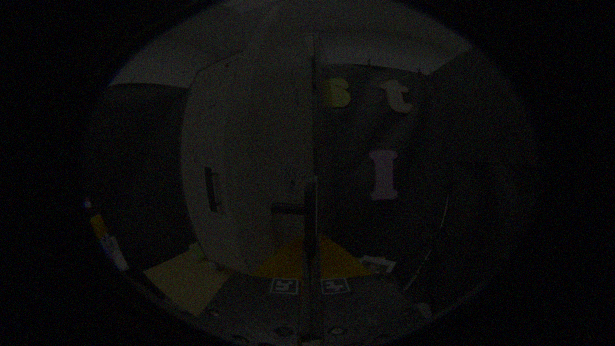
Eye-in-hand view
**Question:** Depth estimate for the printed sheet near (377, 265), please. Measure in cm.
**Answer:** Maybe 53.8 centimeters.

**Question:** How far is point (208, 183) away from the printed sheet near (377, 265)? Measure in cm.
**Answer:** That's roughly 75.5 centimeters.

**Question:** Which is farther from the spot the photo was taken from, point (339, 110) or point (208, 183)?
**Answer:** Point (339, 110) is the farther one.

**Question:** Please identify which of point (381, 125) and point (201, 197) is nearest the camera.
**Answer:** Pretty sure it's point (201, 197).

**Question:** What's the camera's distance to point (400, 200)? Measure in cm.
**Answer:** Roughly 76.6 centimeters from the viewpoint.

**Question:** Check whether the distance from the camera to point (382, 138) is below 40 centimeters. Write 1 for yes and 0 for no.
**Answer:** 0

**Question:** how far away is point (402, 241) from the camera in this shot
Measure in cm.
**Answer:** Looks like 78.4 centimeters.

